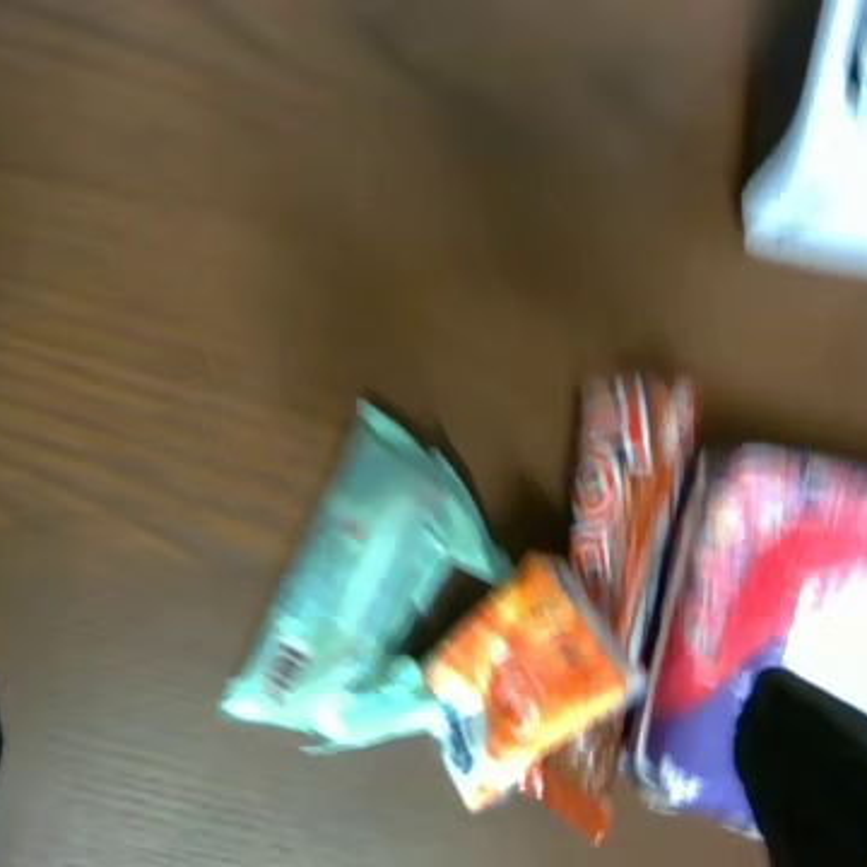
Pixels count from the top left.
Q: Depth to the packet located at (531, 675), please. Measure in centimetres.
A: 25 cm
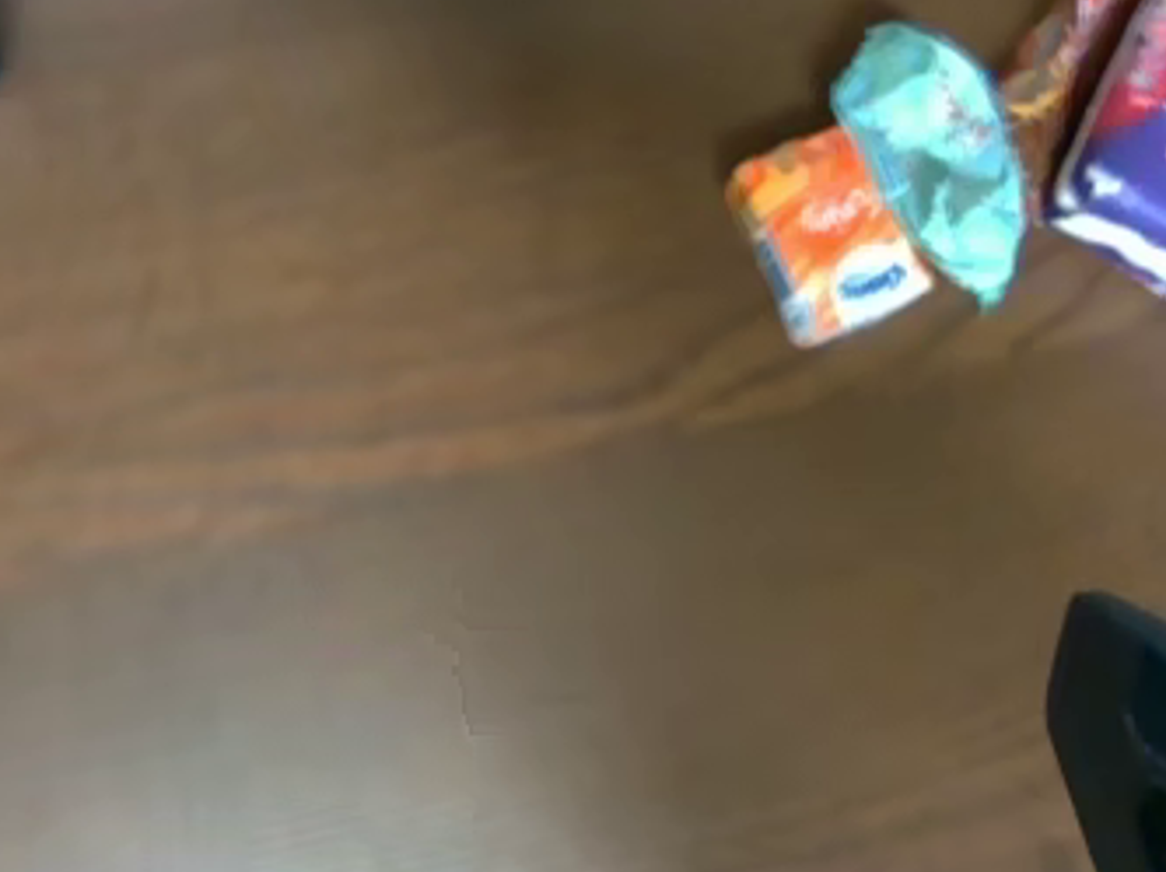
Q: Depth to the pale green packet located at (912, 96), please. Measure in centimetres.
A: 44 cm
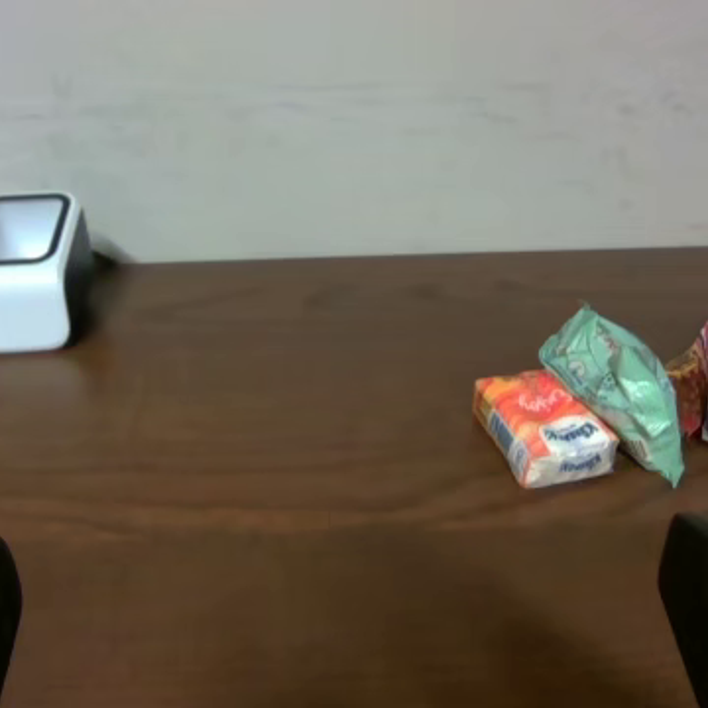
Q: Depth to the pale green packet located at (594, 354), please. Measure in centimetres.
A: 38 cm
